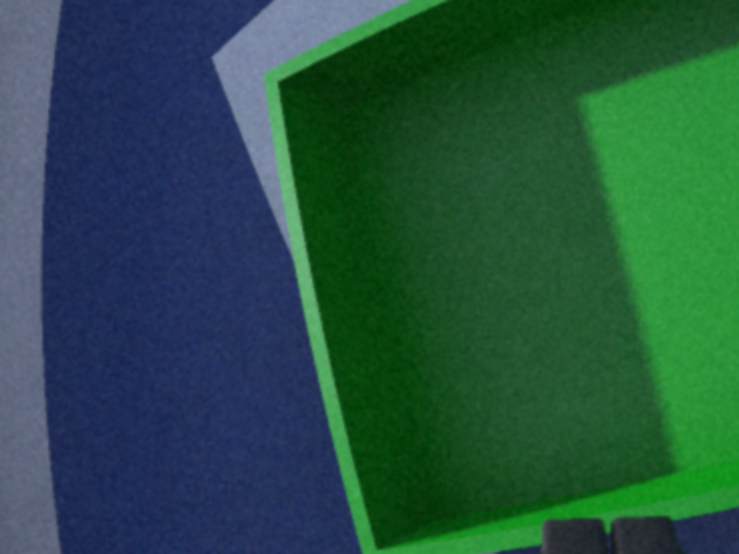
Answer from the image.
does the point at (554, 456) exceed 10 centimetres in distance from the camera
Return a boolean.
True
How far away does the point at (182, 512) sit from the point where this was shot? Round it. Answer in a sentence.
The point at (182, 512) sits about 49 centimetres away.
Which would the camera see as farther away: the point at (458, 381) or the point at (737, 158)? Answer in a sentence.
The point at (458, 381) is further.
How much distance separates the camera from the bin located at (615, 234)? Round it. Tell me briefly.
Looks like 34 centimetres.
